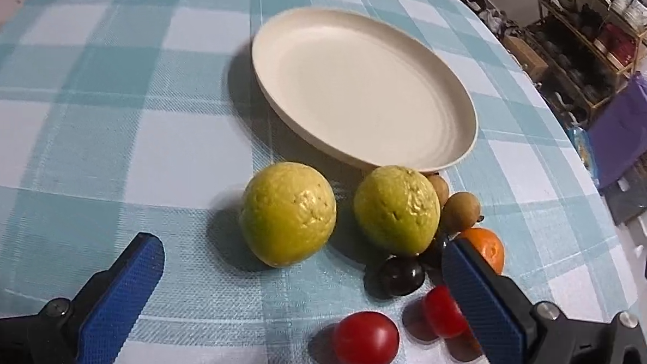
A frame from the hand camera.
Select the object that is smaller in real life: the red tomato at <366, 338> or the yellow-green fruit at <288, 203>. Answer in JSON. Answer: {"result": "red tomato"}
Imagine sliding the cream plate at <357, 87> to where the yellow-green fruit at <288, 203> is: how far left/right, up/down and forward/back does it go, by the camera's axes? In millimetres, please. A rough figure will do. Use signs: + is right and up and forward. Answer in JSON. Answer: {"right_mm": -54, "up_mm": -72, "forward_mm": -136}
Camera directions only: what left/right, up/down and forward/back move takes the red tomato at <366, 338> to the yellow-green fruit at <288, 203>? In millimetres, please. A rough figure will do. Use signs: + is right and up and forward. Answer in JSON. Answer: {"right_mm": -35, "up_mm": 61, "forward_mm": 16}
